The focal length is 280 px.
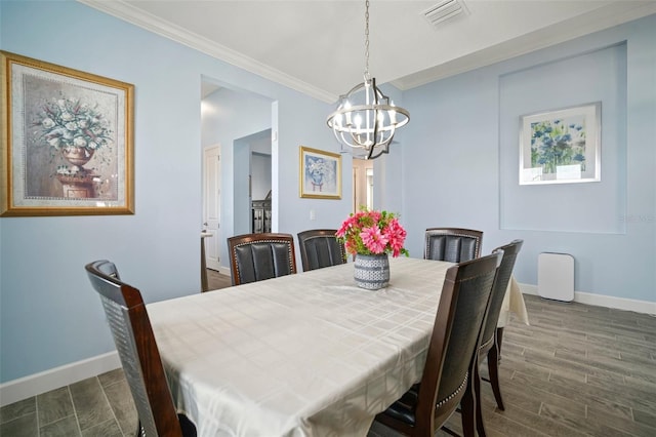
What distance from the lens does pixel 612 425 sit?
1525 millimetres

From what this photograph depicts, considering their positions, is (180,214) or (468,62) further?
(468,62)

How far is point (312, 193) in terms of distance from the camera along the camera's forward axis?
3643 millimetres

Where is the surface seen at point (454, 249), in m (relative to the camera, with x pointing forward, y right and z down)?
(2.49, 1.11, 0.27)

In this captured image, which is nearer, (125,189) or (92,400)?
(92,400)

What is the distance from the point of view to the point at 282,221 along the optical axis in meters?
3.30

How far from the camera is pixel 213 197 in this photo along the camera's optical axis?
5.45 metres

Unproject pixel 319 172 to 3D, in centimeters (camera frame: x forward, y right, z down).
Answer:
(374, -11, -60)

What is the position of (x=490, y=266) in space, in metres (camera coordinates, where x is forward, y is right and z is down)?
(0.95, 0.55, 0.16)

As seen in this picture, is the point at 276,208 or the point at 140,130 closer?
the point at 140,130

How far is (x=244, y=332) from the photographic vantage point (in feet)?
3.17

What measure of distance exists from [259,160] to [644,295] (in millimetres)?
6638

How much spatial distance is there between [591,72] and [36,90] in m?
5.51

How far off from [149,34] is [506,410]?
3654mm

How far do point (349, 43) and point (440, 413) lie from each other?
2.83 m

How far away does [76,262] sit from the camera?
6.47 ft

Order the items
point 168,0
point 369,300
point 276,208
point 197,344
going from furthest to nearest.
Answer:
point 276,208 > point 168,0 > point 369,300 > point 197,344

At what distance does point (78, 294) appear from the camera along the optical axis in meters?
1.98

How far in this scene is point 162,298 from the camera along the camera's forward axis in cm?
236

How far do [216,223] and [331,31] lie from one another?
13.1 ft

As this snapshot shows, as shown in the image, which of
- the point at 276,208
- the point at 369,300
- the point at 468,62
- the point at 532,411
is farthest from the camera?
the point at 468,62

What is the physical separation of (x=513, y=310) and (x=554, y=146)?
300cm

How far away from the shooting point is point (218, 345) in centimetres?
87
